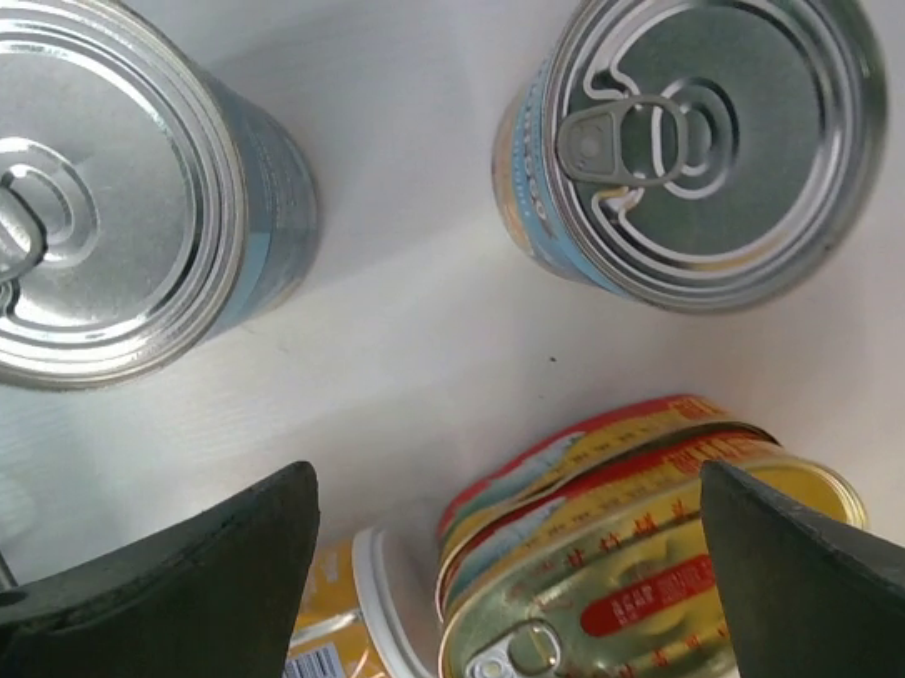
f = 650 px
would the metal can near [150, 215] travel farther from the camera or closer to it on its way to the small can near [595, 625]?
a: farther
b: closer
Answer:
a: farther
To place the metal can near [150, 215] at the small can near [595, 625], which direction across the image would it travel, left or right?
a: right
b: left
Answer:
a: right
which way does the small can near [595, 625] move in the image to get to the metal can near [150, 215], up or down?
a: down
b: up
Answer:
b: up
